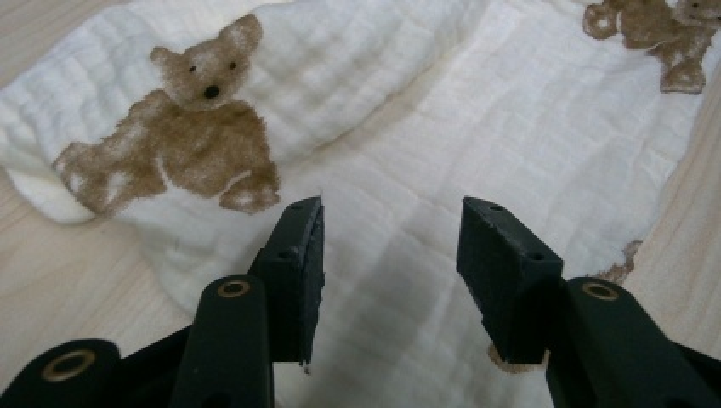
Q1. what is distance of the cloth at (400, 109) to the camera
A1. 150 millimeters

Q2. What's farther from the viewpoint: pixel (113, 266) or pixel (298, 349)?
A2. Pixel (113, 266)

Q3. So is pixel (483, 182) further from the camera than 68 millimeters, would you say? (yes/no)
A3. Yes

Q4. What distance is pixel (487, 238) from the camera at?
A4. 84 millimeters

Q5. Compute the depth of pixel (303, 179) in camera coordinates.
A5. 137 millimeters

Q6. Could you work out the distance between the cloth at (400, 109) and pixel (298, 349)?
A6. 108 millimeters

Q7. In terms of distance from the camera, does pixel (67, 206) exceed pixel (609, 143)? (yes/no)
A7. No

